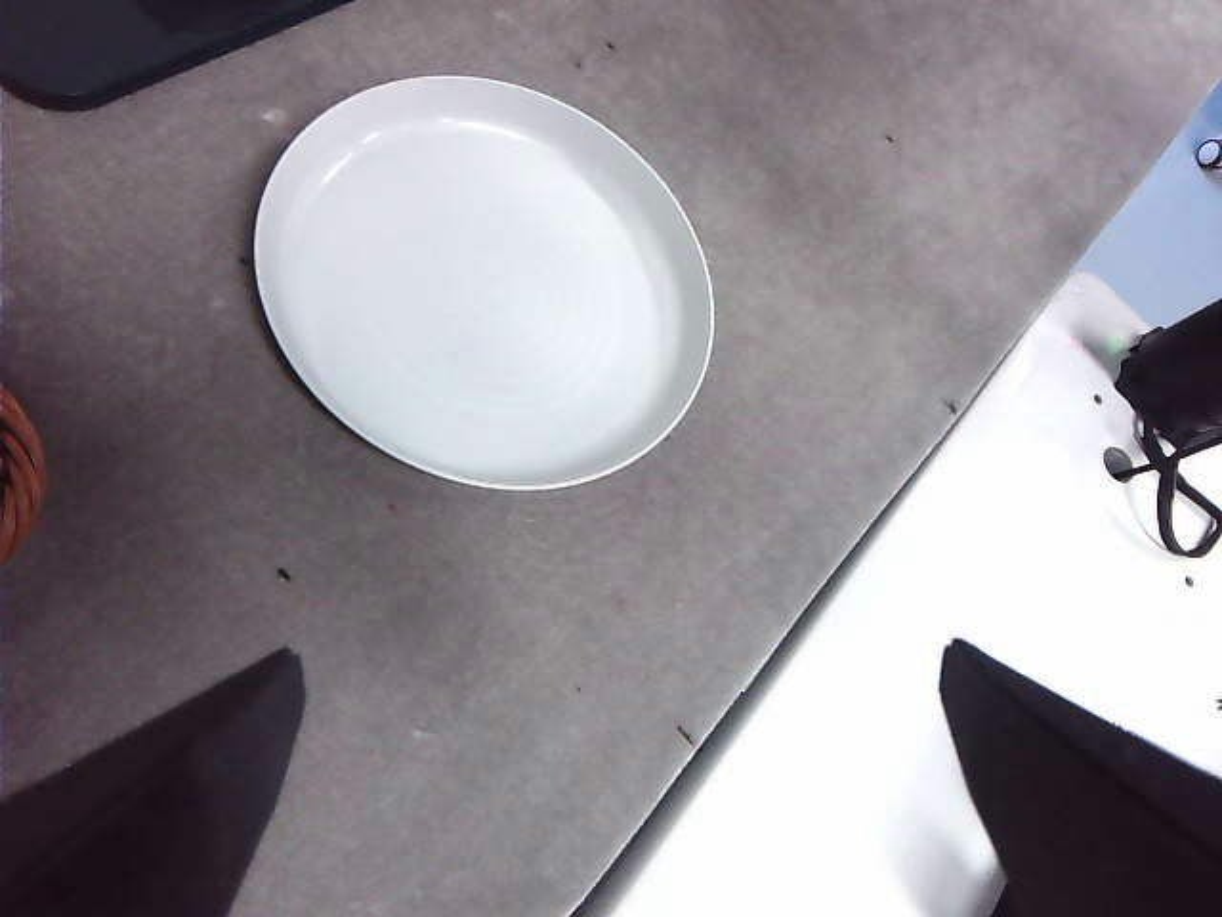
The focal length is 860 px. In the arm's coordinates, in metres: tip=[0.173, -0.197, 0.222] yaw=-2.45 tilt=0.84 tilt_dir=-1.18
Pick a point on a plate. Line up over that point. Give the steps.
Plate: at (485, 287)
Going straight down, the gripper lands at: (449, 785)
Error right in the picture ≈ -0.003 m
Error up in the picture ≈ 0.194 m
Picture right, in the arm's axes = (cos(yaw), sin(yaw)) = (cos(-2.45), sin(-2.45)) = (-0.770, -0.638)
Picture up, in the arm's axes = (-sin(yaw), cos(yaw)) = (0.638, -0.770)
Move = error right * picture right + error up * picture up = -0.003 * (-0.770, -0.638) + 0.194 * (0.638, -0.770) = (0.126, -0.147) m
Goal = tip + move = (0.173, -0.197) + (0.126, -0.147) = (0.299, -0.344) m
Length of the move = sqrt(0.126^2 + (-0.147)^2) = 0.194 m
Lined up before the move (within 0.02 m)? 0.194 >= 0.02, so no
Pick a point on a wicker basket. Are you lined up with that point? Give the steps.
Wicker basket: at (23, 463)
Going straight down, the gripper lands at: (449, 785)
Error right in the picture ≈ -0.127 m
Error up in the picture ≈ 0.073 m
Picture right, in the arm's axes = (cos(yaw), sin(yaw)) = (cos(-2.45), sin(-2.45)) = (-0.770, -0.638)
Picture up, in the arm's axes = (-sin(yaw), cos(yaw)) = (0.638, -0.770)
Move = error right * picture right + error up * picture up = -0.127 * (-0.770, -0.638) + 0.073 * (0.638, -0.770) = (0.144, 0.025) m
Goal = tip + move = (0.173, -0.197) + (0.144, 0.025) = (0.317, -0.172) m
Length of the move = sqrt(0.144^2 + 0.025^2) = 0.146 m
Lined up (within 0.02 m)? 0.146 >= 0.02, so no
